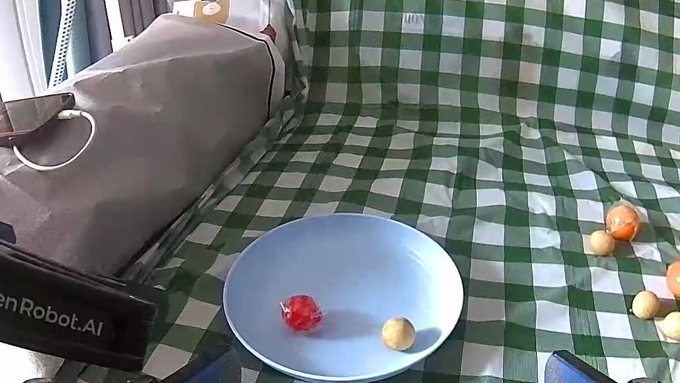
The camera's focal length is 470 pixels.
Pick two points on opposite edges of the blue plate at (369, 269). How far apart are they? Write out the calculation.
Real size ~ 19.6 cm
Opposite edges: (223, 298), (463, 298)
Apparent size = 463 - 223 = 240 px
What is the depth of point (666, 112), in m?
0.625
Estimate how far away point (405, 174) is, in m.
0.565
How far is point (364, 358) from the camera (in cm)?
34.8
